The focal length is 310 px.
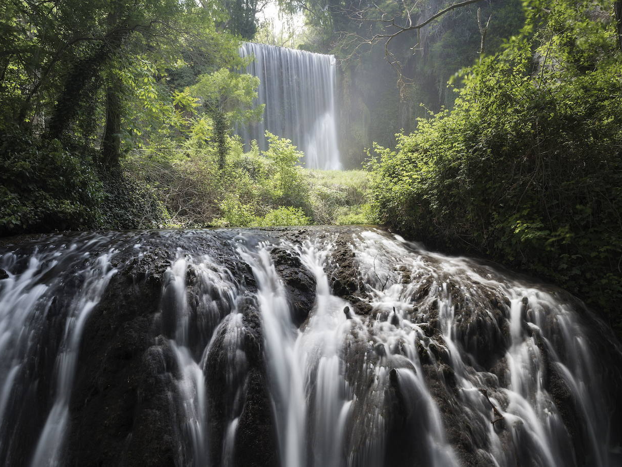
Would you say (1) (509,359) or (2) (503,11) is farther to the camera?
(2) (503,11)

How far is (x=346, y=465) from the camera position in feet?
9.58

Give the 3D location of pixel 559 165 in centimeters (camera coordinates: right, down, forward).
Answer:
(368, -100, 456)

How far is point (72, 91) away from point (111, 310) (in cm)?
649

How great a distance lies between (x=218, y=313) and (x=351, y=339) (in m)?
1.60

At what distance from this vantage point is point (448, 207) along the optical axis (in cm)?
576

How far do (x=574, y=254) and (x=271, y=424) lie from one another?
4.60m

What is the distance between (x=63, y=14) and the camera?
673 cm

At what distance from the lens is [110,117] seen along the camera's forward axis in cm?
857

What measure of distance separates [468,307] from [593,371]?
4.79 ft

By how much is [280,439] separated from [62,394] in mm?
2133

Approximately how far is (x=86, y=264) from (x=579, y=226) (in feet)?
22.2

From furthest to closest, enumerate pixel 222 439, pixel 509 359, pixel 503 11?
pixel 503 11 → pixel 509 359 → pixel 222 439

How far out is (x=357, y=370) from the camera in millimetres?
3331

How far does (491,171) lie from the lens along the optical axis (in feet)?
16.8

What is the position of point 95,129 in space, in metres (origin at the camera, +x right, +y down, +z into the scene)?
(-5.63, -2.71, 8.22)

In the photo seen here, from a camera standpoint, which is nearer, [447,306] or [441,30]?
[447,306]

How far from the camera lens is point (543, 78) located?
16.3ft

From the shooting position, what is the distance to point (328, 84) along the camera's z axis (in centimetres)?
2827

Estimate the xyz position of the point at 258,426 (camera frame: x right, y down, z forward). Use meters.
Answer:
(-0.50, 1.83, 2.96)

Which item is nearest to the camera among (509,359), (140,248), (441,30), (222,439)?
(222,439)

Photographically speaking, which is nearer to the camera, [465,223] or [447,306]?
[447,306]

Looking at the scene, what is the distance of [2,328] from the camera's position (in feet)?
10.8
